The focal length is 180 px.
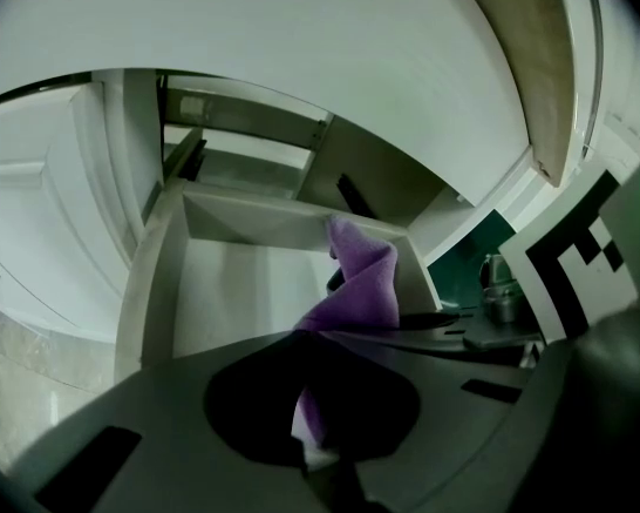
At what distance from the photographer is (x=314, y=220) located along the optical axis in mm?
146

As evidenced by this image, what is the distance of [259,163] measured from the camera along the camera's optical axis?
0.475m

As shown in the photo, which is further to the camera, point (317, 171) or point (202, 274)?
point (317, 171)

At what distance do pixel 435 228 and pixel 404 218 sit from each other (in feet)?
0.157

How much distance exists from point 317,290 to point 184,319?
118 millimetres

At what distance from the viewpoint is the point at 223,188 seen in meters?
0.108

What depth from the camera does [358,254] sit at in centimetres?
14.0

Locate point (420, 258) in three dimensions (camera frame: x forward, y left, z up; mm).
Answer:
(191, -115, -4)

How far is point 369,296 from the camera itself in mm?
131

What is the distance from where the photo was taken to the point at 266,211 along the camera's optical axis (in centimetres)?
12.6

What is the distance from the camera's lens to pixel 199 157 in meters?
0.202

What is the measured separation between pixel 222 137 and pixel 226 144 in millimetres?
25

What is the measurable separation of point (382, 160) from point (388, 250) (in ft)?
0.674

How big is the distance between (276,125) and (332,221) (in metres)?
0.400

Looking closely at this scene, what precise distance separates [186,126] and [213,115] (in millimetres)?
75

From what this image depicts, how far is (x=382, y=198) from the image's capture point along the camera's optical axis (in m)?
0.268

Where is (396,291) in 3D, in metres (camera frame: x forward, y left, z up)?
(0.211, -0.095, -0.044)

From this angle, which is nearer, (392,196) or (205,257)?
(205,257)

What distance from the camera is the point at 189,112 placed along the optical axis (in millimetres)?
269

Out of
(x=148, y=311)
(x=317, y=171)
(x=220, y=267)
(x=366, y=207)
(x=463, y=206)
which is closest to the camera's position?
(x=148, y=311)

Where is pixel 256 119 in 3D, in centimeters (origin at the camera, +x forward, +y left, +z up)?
(34.5, 15.2, 33.7)

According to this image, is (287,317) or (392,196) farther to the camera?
(392,196)

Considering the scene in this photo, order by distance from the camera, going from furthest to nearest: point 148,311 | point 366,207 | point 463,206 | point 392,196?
point 366,207, point 392,196, point 463,206, point 148,311
